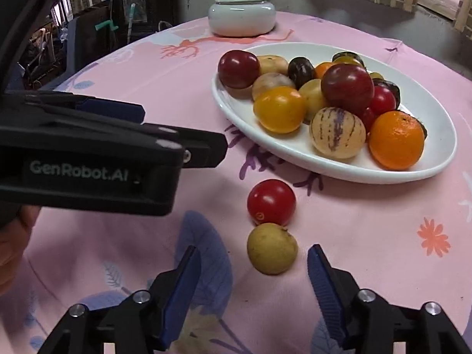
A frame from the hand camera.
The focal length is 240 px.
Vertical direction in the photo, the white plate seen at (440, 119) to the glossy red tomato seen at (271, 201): down.
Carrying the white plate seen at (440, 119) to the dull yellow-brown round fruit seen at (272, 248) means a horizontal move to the left in the frame.
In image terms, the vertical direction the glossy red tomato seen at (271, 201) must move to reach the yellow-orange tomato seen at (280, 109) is up.
